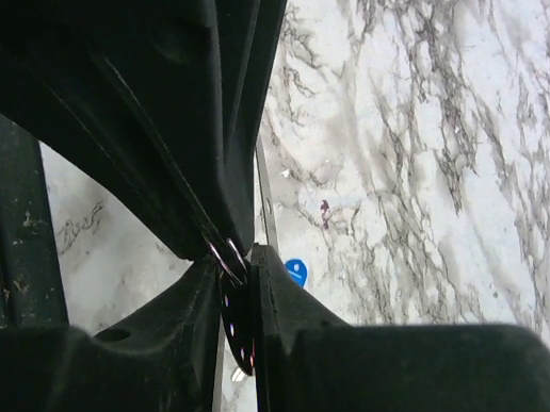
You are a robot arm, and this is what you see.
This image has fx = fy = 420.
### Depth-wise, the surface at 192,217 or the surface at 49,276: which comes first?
the surface at 192,217

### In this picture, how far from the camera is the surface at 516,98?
51.3 cm

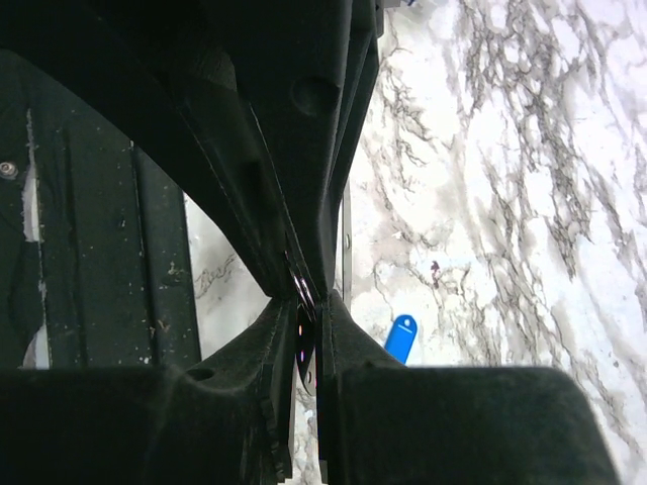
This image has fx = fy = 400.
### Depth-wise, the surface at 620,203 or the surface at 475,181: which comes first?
the surface at 475,181

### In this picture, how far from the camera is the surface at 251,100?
6.9 cm

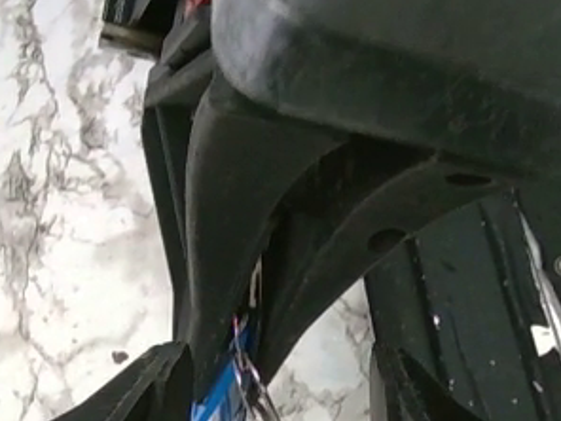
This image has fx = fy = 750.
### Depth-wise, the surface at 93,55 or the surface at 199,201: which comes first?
the surface at 199,201

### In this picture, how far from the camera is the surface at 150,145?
19.8 cm

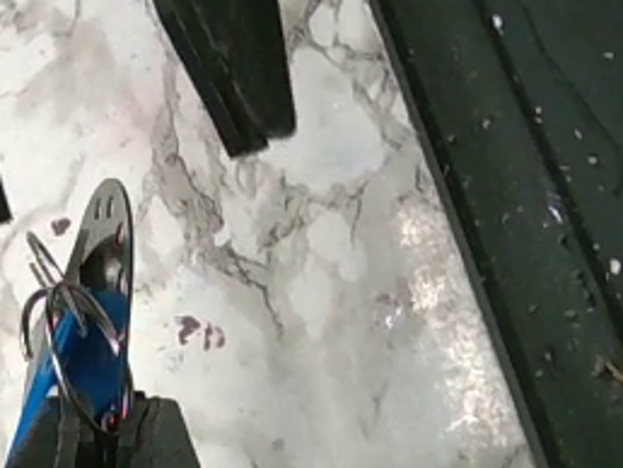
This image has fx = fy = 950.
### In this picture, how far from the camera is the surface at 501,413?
26.4 cm

